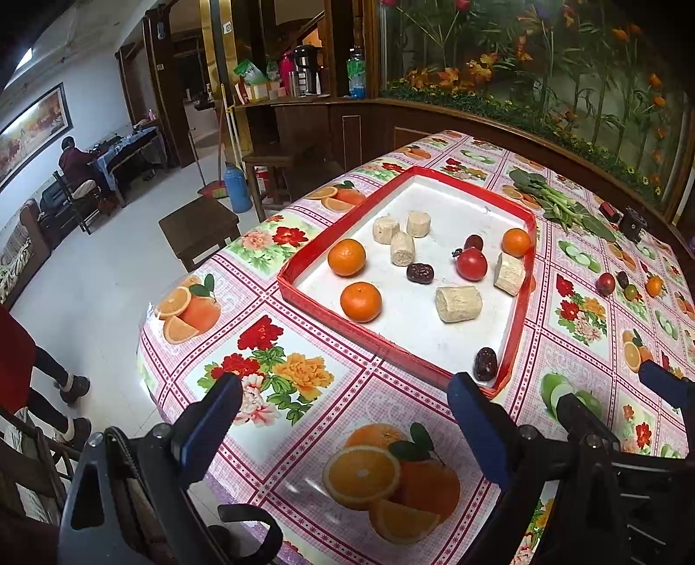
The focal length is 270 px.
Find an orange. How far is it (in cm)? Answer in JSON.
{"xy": [360, 299], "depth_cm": 20.9}
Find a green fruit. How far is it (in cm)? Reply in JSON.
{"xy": [551, 379], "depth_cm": 17.7}
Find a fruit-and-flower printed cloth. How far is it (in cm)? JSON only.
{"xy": [309, 450], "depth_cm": 15.6}
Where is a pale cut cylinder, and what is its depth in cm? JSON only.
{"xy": [457, 303], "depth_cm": 20.2}
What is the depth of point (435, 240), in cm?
29.3
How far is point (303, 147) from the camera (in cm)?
133.0
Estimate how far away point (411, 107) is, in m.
1.069
